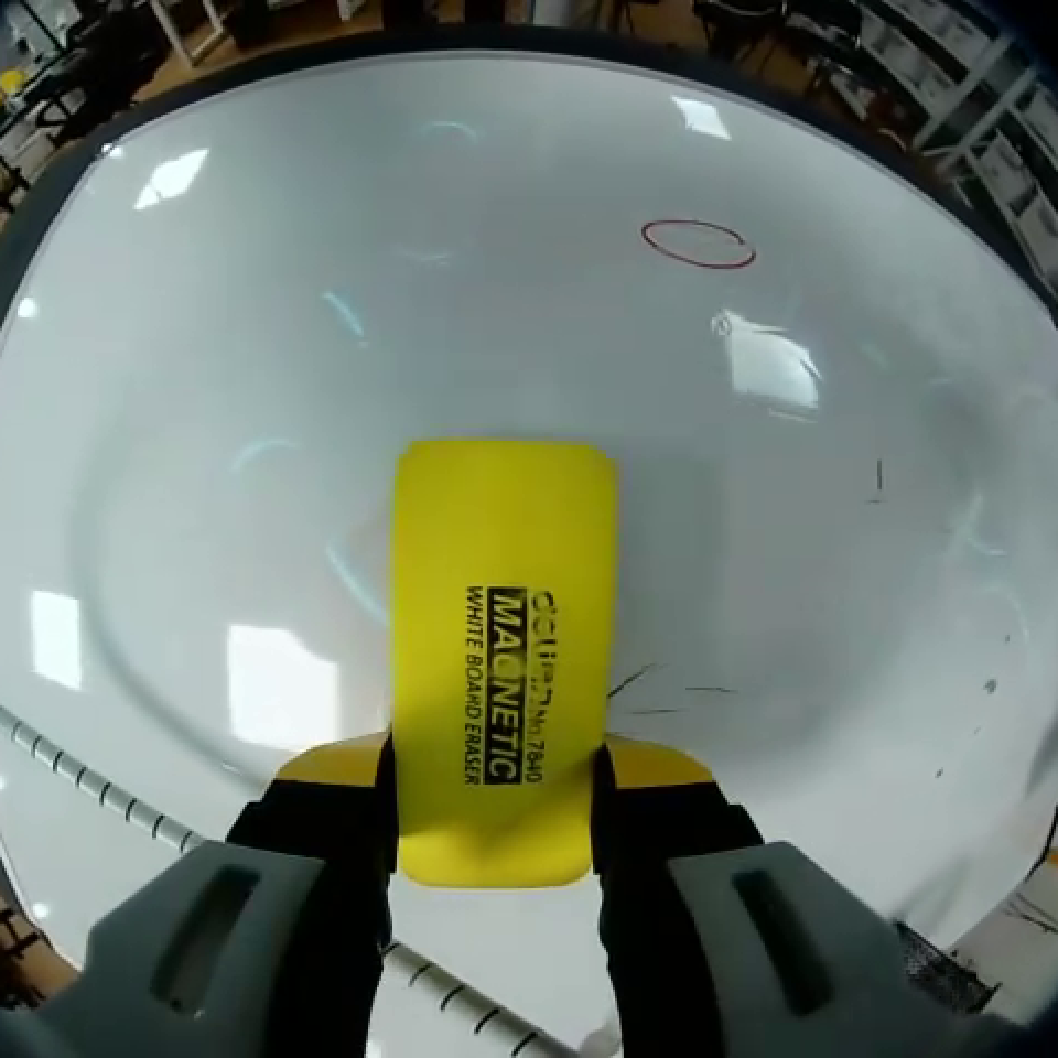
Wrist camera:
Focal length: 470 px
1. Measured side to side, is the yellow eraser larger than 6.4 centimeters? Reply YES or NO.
NO
